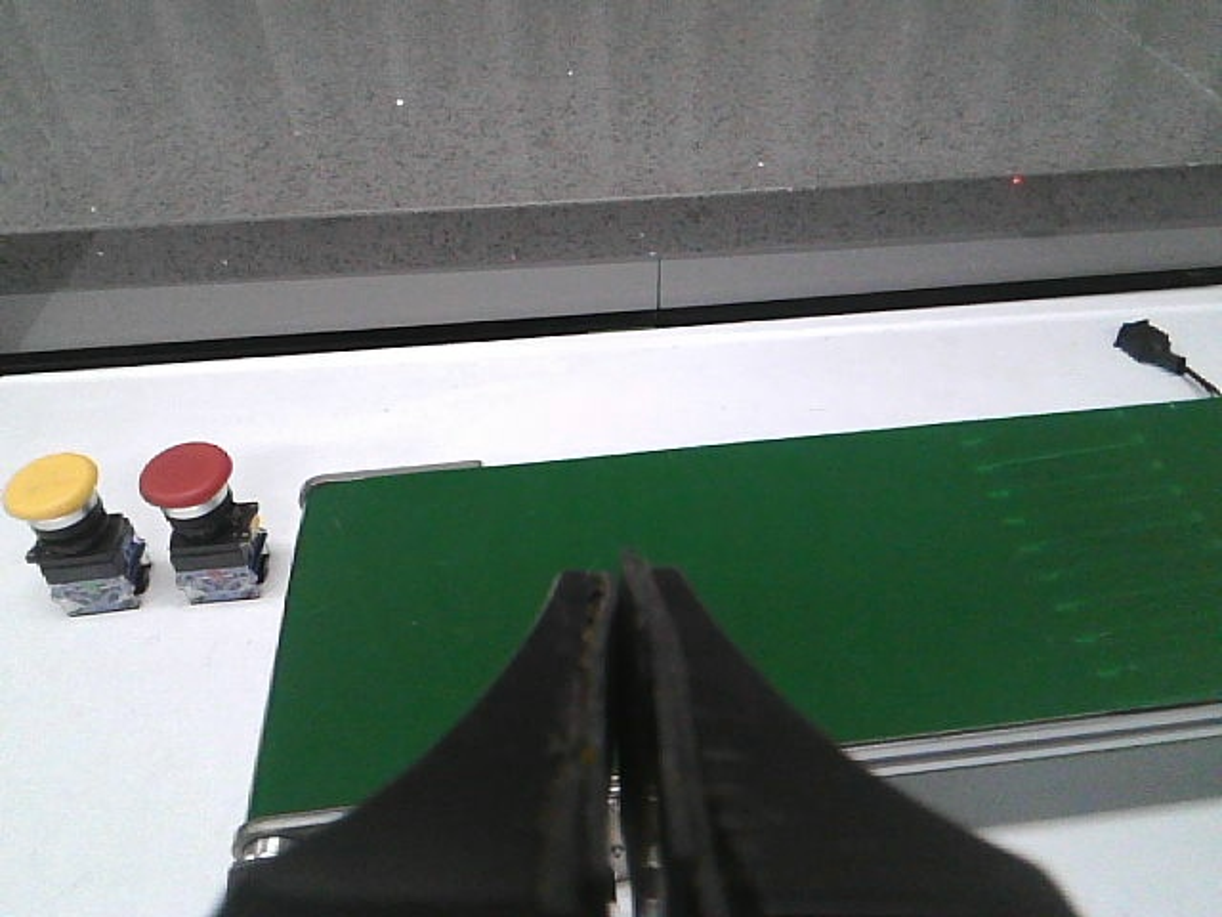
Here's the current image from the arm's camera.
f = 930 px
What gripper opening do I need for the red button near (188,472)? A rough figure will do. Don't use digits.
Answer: four centimetres
